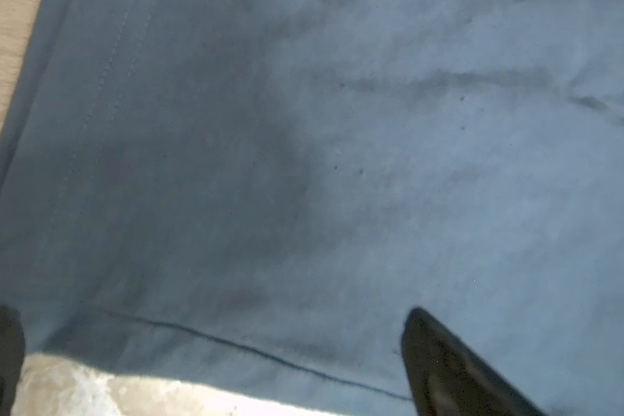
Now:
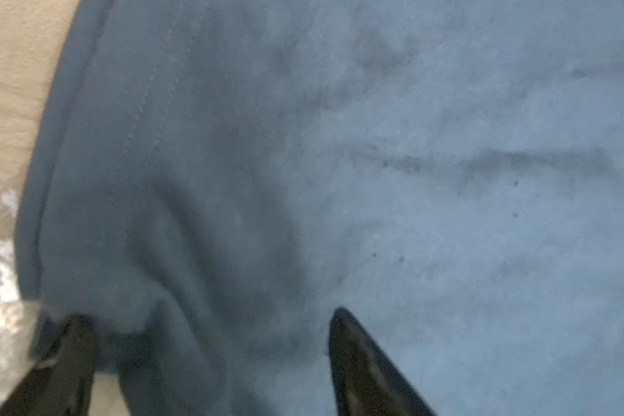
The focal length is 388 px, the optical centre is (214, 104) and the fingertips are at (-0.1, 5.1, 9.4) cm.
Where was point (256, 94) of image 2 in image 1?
[222, 26]
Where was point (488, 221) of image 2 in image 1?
[438, 135]
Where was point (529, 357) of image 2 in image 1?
[479, 253]
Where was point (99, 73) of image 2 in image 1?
[78, 13]
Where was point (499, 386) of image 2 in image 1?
[452, 279]
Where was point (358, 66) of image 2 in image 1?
out of view
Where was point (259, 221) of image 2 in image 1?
[229, 139]
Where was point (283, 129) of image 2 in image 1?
[248, 57]
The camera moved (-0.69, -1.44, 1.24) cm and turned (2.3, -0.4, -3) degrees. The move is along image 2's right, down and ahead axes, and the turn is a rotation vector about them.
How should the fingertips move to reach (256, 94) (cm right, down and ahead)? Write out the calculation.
Same point in image 1: (222, 26)
Lens distortion: small, but non-square pixels can throw off triangulation
Depth ~ 10.7 cm
Right of the camera = (x - centre x) * depth / focal length = (256 - 214) * 10.7 / 388 = 1.2 cm
Down from the camera = (y - centre y) * depth / focal length = (94 - 104) * 10.7 / 388 = -0.3 cm
From the fingertips = (right, down, depth) - fingertips = (1.2, -0.3, 10.7) - (-0.1, 5.1, 9.4) = (1.3, -5.4, 1.3) cm
Between the fingers? no
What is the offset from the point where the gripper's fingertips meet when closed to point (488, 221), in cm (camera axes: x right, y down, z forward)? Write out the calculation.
Same point in image 1: (438, 135)
Lens distortion: small
With the camera's turn undone = (438, 135) rotated by (-2.3, 0.4, 3) degrees = (440, 163)
Parallax in y = 163 - 221 = -58 px
Pixels from centre = 163 - 104 = 59 px
Depth = (focal length * move down - pixels from centre * move ahead) / parallax = (388 * (-1.44) - 59 * 1.24) / (-58) = (-558.72 - 73.16) / (-58) = -631.88 / (-58) = 10.9 cm
Right of the camera ~ 7.8 cm
Down from the camera ~ 3.1 cm
From the fingertips = (right, down, depth) - fingertips = (7.8, 3.1, 10.9) - (-0.1, 5.1, 9.4) = (7.9, -2.0, 1.5) cm
Between the fingers? no
